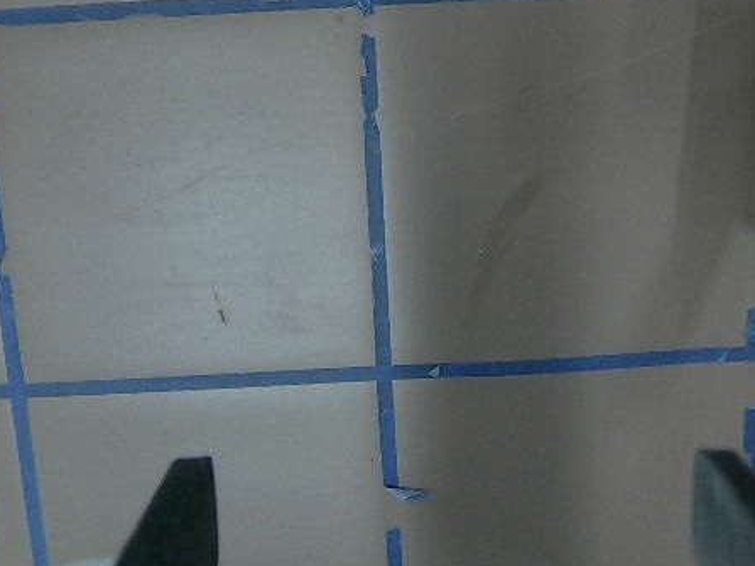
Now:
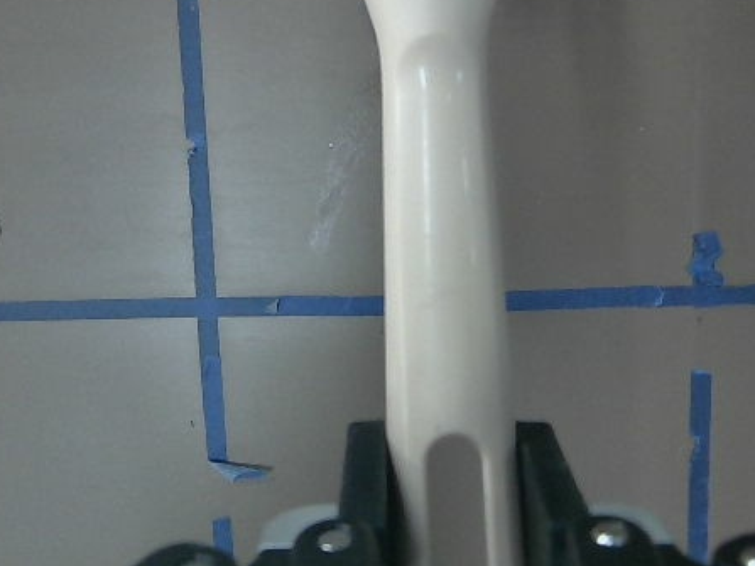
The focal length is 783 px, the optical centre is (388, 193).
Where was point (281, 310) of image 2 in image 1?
[441, 373]
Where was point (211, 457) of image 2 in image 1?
[387, 483]
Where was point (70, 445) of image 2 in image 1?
[275, 480]
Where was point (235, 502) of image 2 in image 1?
[405, 517]
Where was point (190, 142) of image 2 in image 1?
[373, 251]
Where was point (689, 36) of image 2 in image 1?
[747, 168]
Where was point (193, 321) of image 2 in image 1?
[373, 384]
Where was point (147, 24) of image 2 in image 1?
[341, 165]
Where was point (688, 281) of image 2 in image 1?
[743, 343]
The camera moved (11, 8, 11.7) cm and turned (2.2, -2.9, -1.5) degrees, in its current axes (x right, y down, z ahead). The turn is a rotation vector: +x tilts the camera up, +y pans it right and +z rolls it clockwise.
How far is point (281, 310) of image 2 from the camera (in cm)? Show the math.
Match in image 1: (441, 373)
Lens distortion: small
With the camera's turn undone = (441, 373) rotated by (-2.2, 2.9, 1.5) degrees = (476, 408)
Disparity in x = 476 - 281 = 195 px
Pixels from centre = 476 - 388 = 88 px
Depth = (focal length * move right - pixels from centre * move ahead) / disparity = (783 * 11 - 88 * 11.7) / 195 = (8613 - 1029.6) / 195 = 7583.4 / 195 = 38.9 cm
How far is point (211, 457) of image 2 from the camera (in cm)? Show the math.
Match in image 1: (387, 483)
Lens distortion: small
With the camera's turn undone = (387, 483) rotated by (-2.2, 2.9, 1.5) degrees = (419, 518)
Disparity in x = 419 - 211 = 208 px
Pixels from centre = 419 - 388 = 31 px
Depth = (focal length * move right - pixels from centre * move ahead) / disparity = (783 * 11 - 31 * 11.7) / 208 = (8613 - 362.7) / 208 = 8250.3 / 208 = 39.7 cm
